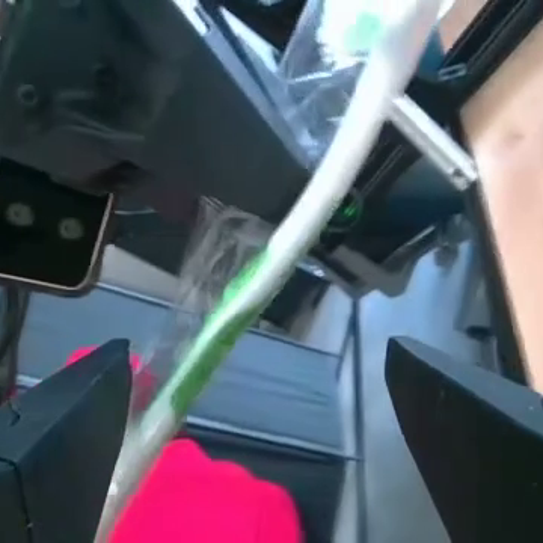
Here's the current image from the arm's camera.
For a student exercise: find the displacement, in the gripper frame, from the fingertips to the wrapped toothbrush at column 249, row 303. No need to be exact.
Left: 1 cm, up: 2 cm and back: 1 cm
